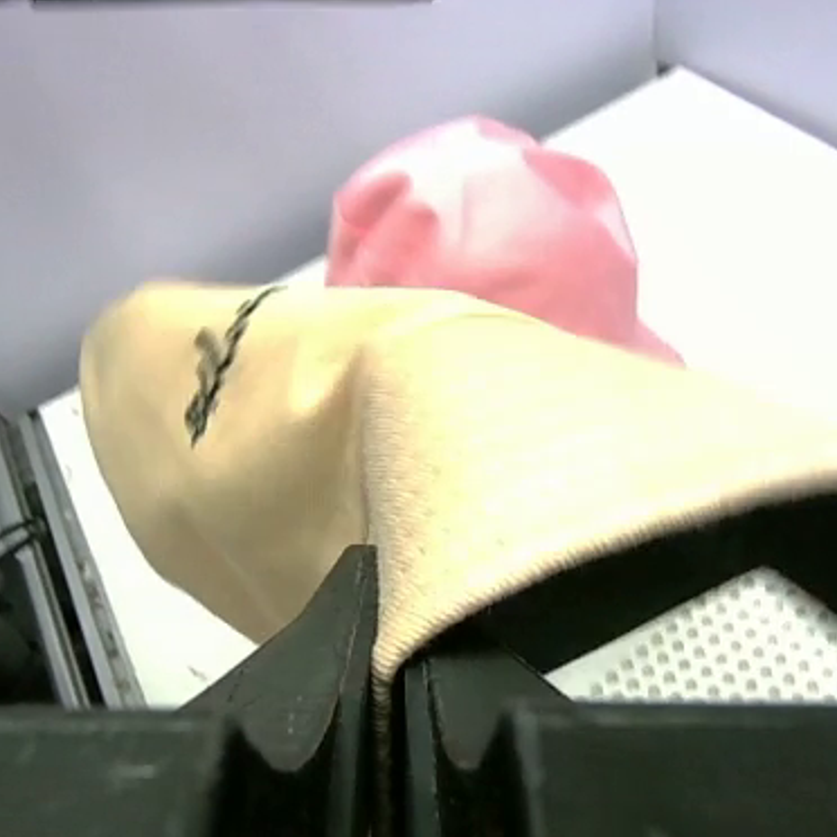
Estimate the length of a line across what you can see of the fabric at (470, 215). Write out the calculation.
Real span ~ 16.1 cm
Endpoints: (342, 186), (636, 253)
Span in the image = sqrt((636 - 342)**2 + (253 - 186)**2) = 302 px
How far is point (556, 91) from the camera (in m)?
0.881
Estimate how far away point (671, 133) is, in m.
0.816
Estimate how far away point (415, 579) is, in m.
0.098
